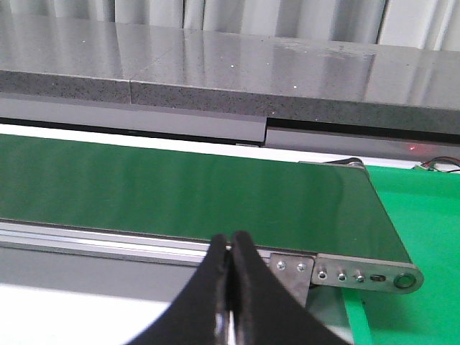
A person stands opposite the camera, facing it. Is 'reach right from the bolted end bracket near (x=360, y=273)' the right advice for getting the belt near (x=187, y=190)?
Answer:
Yes.
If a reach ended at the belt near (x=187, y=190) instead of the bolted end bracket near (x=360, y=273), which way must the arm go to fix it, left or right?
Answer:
Right.
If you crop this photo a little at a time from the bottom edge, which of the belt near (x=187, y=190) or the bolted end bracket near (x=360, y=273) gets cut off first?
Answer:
The bolted end bracket.
